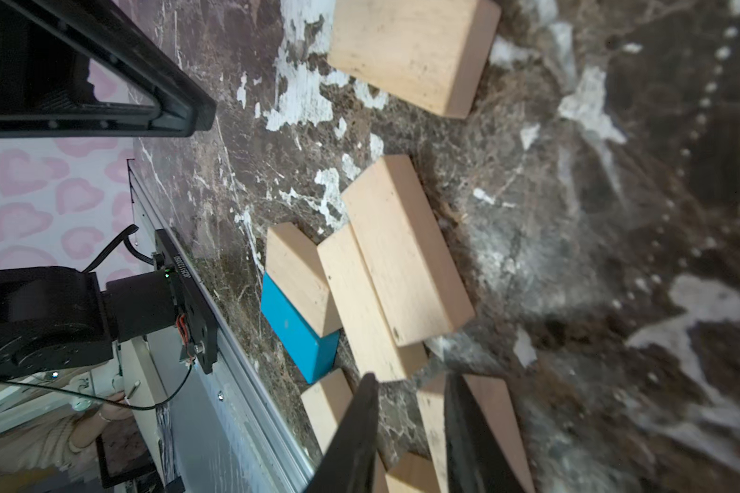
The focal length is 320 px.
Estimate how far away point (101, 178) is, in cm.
54.3
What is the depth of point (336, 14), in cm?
11.4
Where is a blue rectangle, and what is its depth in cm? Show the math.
Position in the image: (313, 352)
Opposite edges: (271, 279), (331, 368)
Apparent size = sqrt((331 - 271)**2 + (368 - 279)**2) = 107 px
Actual size ~ 5.7 cm
Depth = focal length * actual size / apparent size = 320 * 5.7 / 107 = 17.0 cm
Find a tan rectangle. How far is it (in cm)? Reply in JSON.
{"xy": [413, 31], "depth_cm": 9.3}
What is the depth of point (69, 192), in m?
0.521
